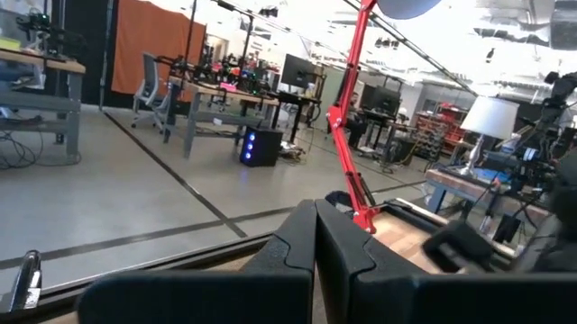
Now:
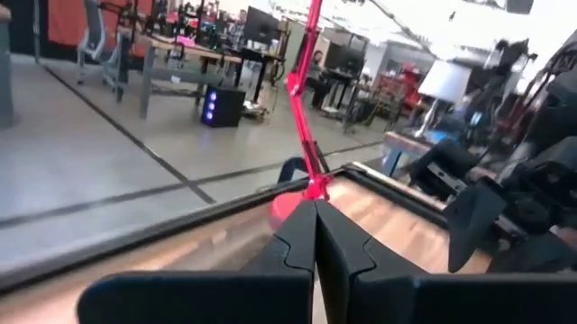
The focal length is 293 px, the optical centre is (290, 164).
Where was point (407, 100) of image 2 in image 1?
[447, 138]
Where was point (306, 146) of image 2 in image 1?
[350, 177]
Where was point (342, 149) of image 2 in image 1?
[381, 189]
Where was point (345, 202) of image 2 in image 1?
[391, 239]
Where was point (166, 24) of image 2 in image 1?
[211, 73]
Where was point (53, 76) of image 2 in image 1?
[112, 121]
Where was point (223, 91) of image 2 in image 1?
[261, 132]
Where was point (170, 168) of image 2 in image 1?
[209, 206]
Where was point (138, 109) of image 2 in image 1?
[182, 149]
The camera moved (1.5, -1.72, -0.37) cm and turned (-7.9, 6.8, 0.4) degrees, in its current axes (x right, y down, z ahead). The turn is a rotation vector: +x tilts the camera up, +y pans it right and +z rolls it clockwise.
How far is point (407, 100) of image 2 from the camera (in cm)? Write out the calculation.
Same point in image 1: (447, 138)
Lens distortion: small
With the camera's turn undone = (447, 138) rotated by (7.9, -6.8, -0.4) degrees = (407, 98)
Shift in y = 98 − 100 = -2 px, too small to triangulate
Depth by eye ≈ 576.5 cm
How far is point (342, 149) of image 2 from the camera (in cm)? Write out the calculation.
Same point in image 1: (381, 189)
Lens distortion: small
With the camera's turn undone = (381, 189) rotated by (7.9, -6.8, -0.4) degrees = (344, 148)
Shift in x = 344 − 342 = 2 px, too small to triangulate
Depth by eye ≈ 430.3 cm
